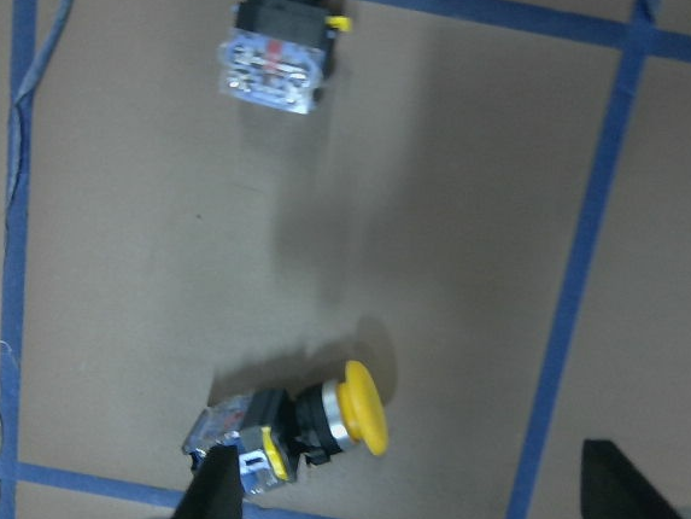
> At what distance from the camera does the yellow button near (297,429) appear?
23 centimeters
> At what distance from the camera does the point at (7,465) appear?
27 centimeters
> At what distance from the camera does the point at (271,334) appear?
25 centimeters
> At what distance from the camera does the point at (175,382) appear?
26 centimeters
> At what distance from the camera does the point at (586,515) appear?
14 centimeters
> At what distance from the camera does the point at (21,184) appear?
24 centimeters
